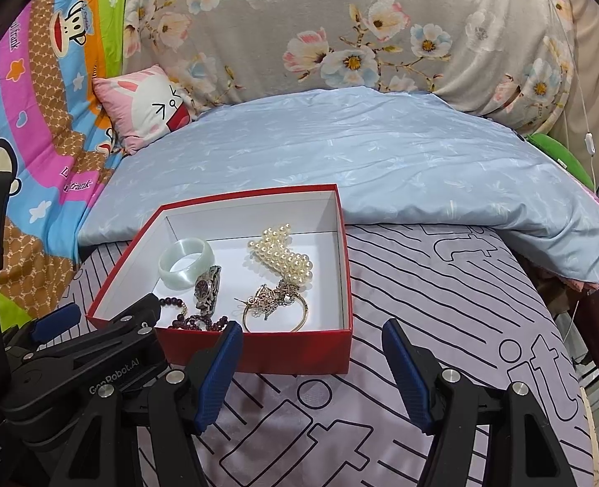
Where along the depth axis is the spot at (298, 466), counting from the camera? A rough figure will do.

about 12 cm

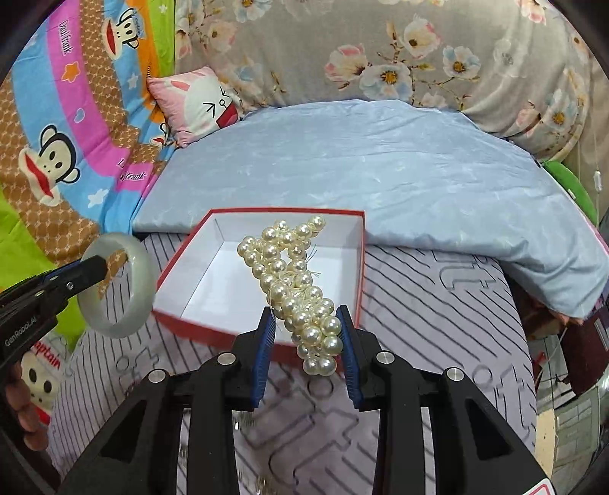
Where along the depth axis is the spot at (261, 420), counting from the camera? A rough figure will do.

about 18 cm

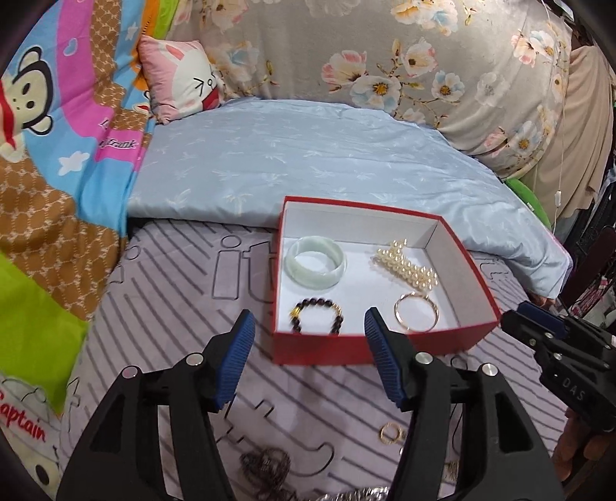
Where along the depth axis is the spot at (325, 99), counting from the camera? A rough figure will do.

about 88 cm

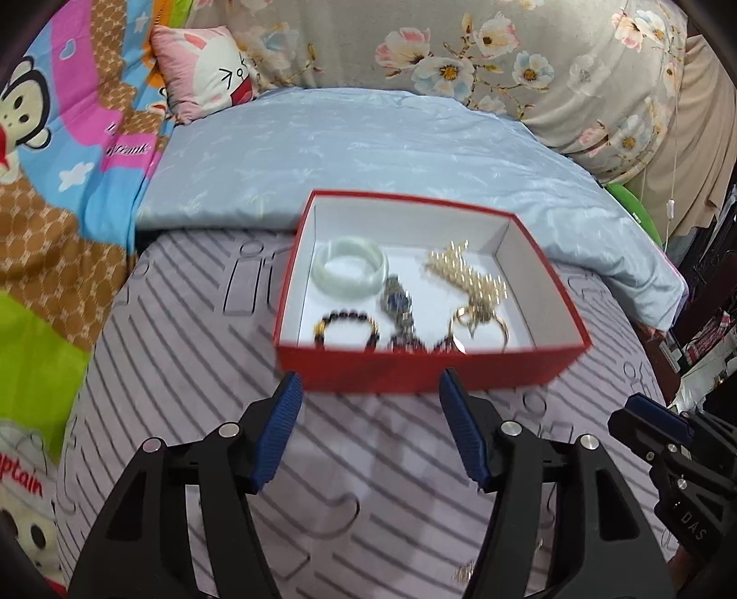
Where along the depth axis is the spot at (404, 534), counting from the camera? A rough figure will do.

about 13 cm

